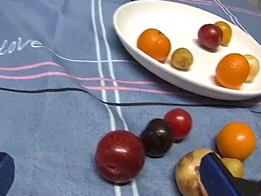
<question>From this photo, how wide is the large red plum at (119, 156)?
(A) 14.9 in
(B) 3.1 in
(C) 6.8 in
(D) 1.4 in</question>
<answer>D</answer>
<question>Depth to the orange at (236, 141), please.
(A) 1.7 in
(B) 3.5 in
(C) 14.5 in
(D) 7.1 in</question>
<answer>D</answer>
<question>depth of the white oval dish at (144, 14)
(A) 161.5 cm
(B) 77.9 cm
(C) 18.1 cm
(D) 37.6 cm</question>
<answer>D</answer>
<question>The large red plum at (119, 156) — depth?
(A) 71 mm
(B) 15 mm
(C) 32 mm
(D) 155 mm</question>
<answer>D</answer>
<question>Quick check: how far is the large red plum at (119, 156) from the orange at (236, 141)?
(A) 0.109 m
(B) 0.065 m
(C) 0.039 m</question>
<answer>A</answer>
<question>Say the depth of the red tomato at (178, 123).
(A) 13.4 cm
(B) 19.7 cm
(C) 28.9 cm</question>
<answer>B</answer>
